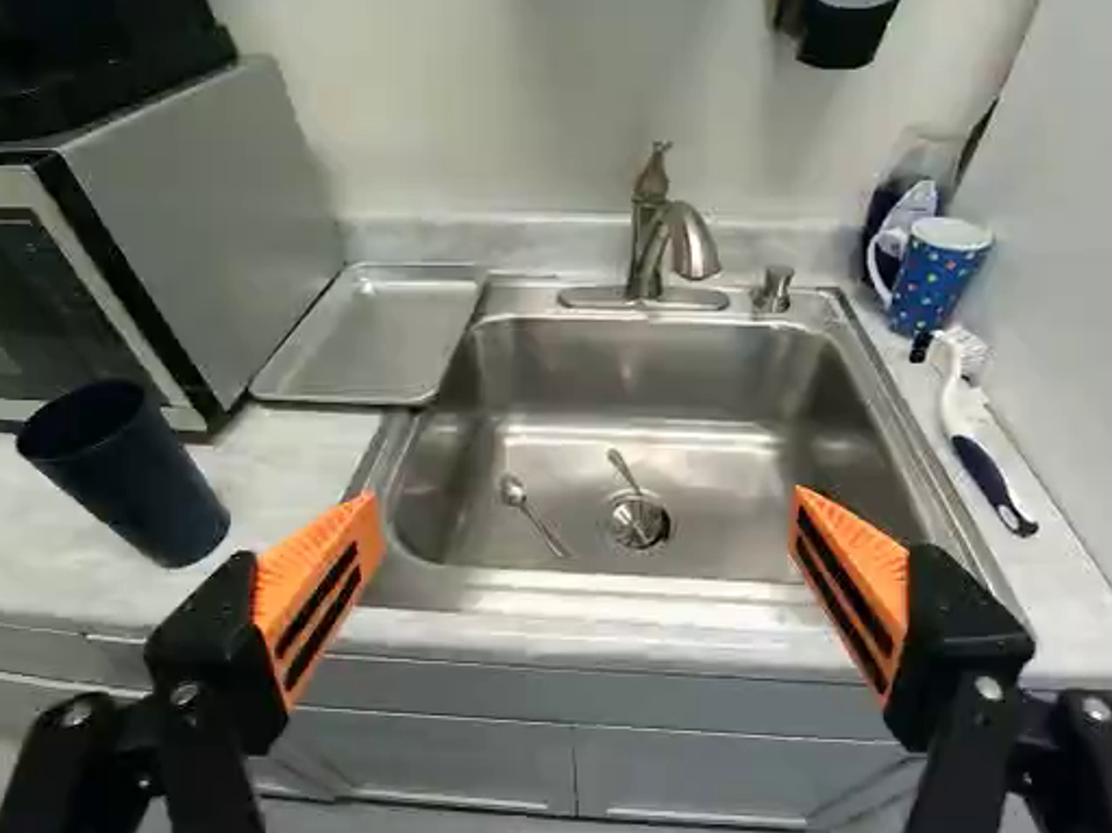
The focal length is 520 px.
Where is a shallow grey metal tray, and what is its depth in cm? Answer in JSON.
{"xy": [375, 342], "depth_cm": 72.8}
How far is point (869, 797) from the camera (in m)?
0.706
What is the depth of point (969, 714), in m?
0.099
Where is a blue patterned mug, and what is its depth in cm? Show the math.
Position in the image: (945, 249)
Edge pixels: (919, 219), (951, 314)
Span in the image = √((951 - 919)² + (314 - 219)²) = 100 px
Real span ≈ 13.1 cm
Distance from the camera = focal length × real span / span in the image = 520 × 13.1 / 100 = 68.1 cm
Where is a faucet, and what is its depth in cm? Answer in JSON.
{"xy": [680, 231], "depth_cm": 54.5}
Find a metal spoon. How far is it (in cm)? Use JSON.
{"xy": [510, 488], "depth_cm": 79.1}
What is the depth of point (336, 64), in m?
0.706
